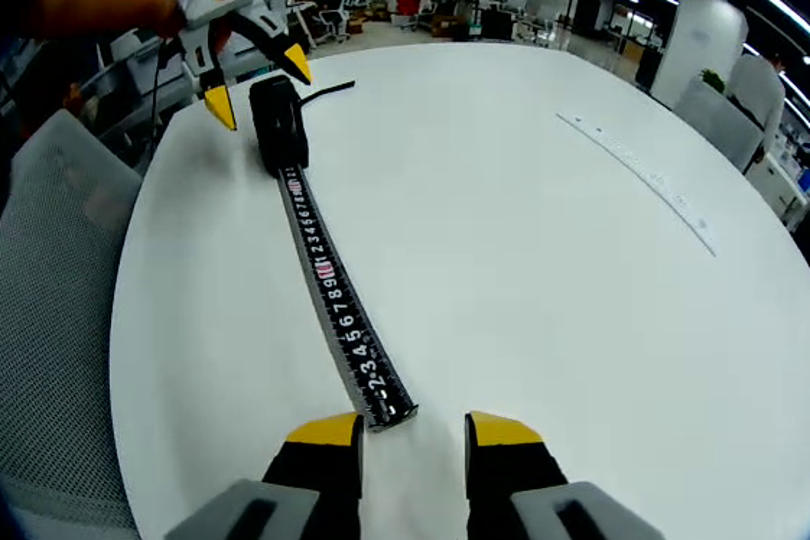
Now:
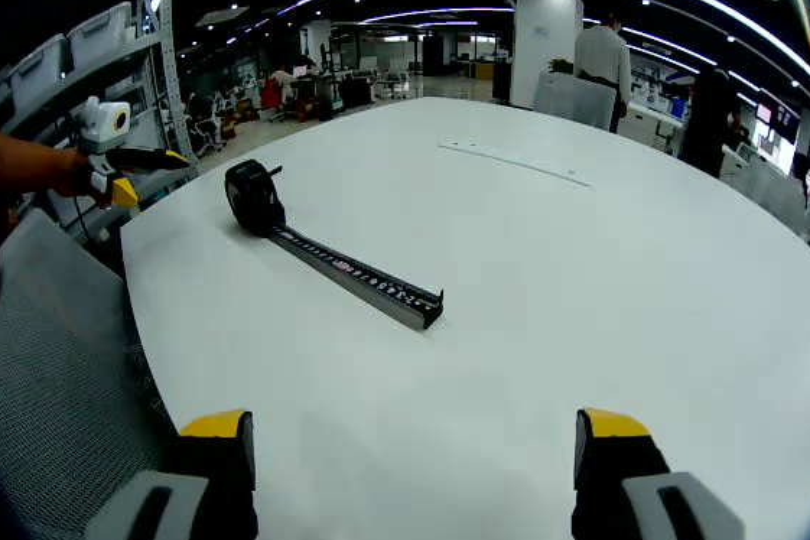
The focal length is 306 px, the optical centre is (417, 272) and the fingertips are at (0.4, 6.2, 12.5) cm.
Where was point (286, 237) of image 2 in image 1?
[291, 189]
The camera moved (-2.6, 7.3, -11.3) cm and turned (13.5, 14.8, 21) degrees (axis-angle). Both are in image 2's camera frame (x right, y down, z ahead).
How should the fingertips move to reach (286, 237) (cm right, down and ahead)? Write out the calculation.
Match in image 1: (291, 189)
Lens distortion: small
With the camera's turn undone = (291, 189) rotated by (-13.5, -14.8, -21) degrees = (178, 328)
Disparity in x = 178 - 286 = -108 px
Pixels from centre = 178 - 417 = -239 px
Depth = (focal length * move right - pixels from centre * move ahead) / disparity = (306 * (-2.6) - (-239) * (-11.3)) / (-108) = (-795.6 - 2700.7) / (-108) = -3496.3 / (-108) = 32.4 cm
Right of the camera ~ -14.9 cm
Down from the camera ~ -3.9 cm
Offset = (right, down, depth) - fingertips = (-14.9, -3.9, 32.4) - (0.4, 6.2, 12.5) = (-15.3, -10.1, 19.9) cm
Is that point where the fingertips would close? no
